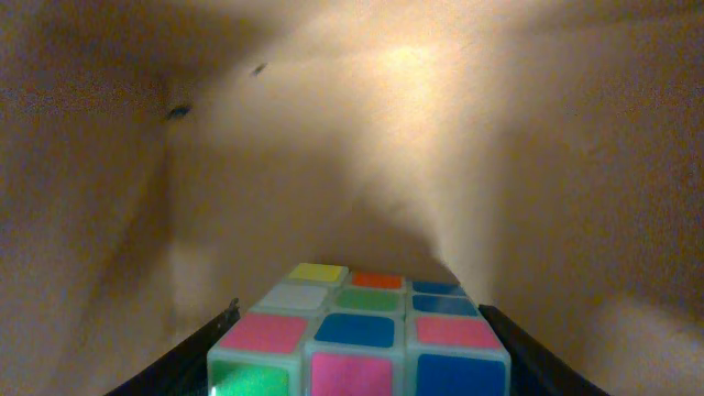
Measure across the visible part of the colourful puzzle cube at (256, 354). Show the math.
True span ≈ 1.8 cm
Edges: (208, 354), (301, 354)
Span in the image = 301 − 208 = 93 px
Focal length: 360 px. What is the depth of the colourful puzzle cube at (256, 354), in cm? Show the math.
Depth = focal length × true span ÷ span in the image = 360 × 1.8 ÷ 93 = 7.0 cm
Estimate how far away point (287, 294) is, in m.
0.10
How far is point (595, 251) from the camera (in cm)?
11.0
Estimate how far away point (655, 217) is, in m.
0.11
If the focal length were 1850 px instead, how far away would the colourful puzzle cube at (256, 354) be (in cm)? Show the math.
Depth = focal length × true span ÷ span in the image = 1850 × 1.8 ÷ 93 = 35.8 cm
